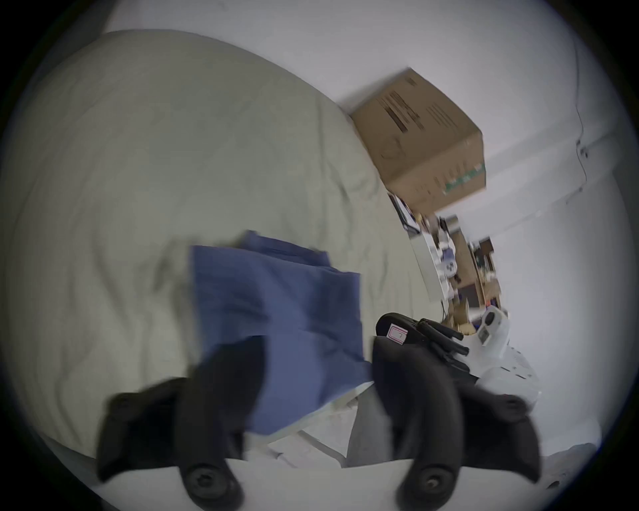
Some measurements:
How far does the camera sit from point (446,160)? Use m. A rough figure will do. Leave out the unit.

0.61

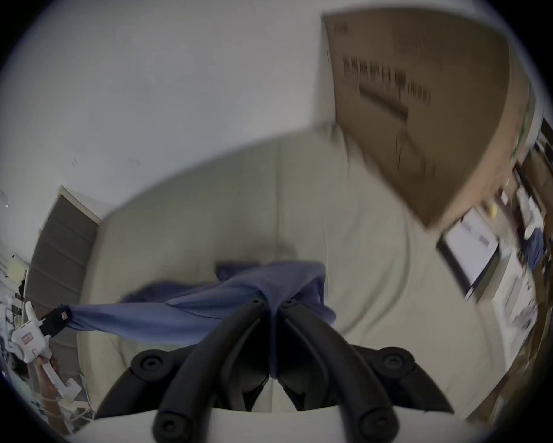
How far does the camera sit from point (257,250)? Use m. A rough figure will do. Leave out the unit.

0.40

